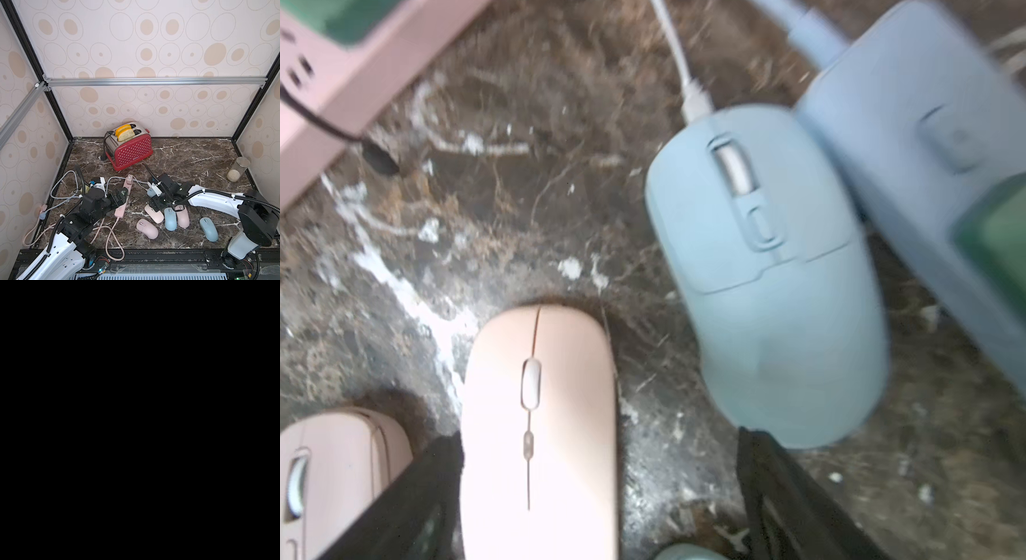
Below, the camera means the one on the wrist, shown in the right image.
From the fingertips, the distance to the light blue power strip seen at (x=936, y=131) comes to 13 cm.
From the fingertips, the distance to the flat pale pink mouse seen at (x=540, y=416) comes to 4 cm.
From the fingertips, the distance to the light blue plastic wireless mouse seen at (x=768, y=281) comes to 6 cm.
